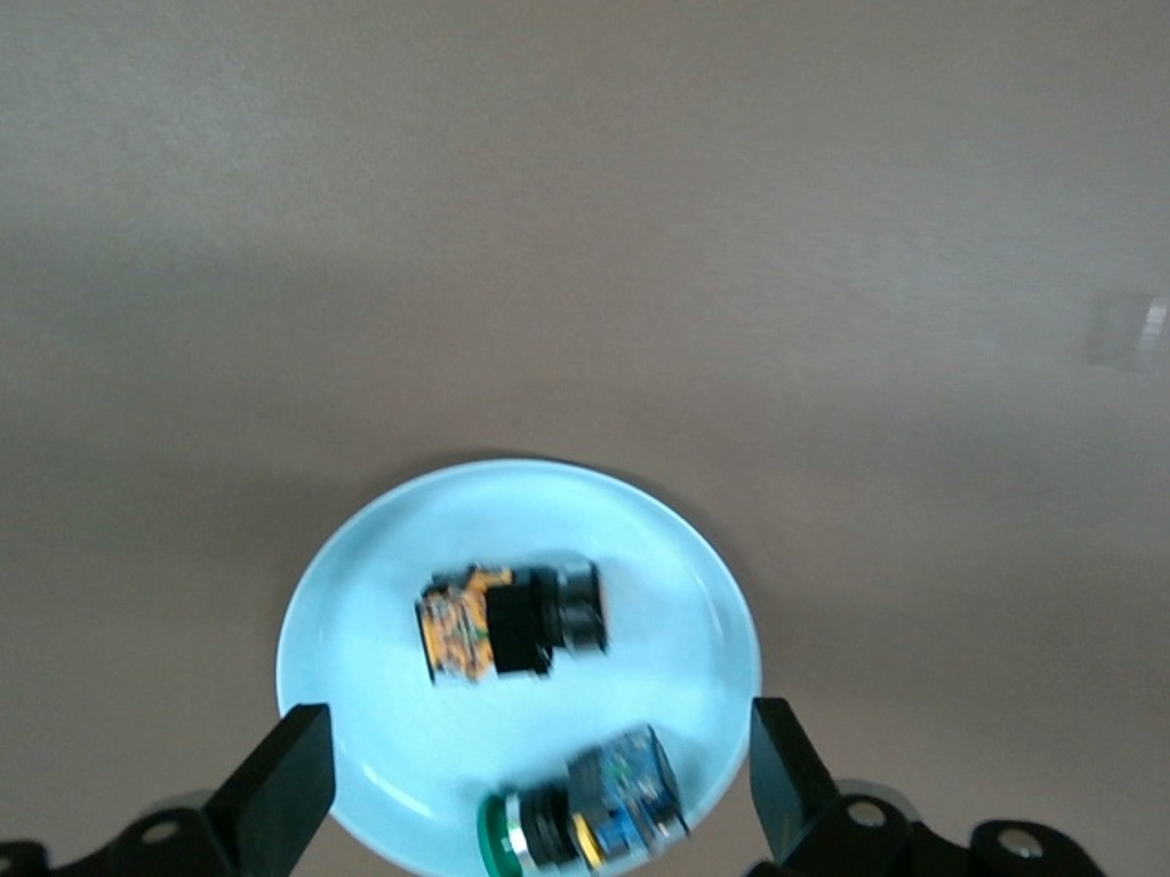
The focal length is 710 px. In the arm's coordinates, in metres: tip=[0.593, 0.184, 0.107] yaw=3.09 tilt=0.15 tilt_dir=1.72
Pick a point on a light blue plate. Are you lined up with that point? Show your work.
Light blue plate: pixel (421, 750)
Going straight down, the gripper lands at: (554, 535)
Gap right in the image ≈ -0.058 m
Gap up in the image ≈ -0.093 m
Image right, in the arm's axes = (cos(yaw), sin(yaw)) = (cos(3.09), sin(3.09)) = (-0.999, 0.052)
Image up, in the arm's axes = (-sin(yaw), cos(yaw)) = (-0.052, -0.999)
Move = gap right × image right + gap up × image up = -0.058 × (-0.999, 0.052) + (-0.093) × (-0.052, -0.999) = (0.063, 0.090) m
New position = tip + move = (0.593, 0.184) + (0.063, 0.090) = (0.656, 0.274) m
Length of the move = √(0.063² + 0.090²) = 0.110 m
Lined up (within 0.02 m)? 0.110 ≥ 0.02, so no
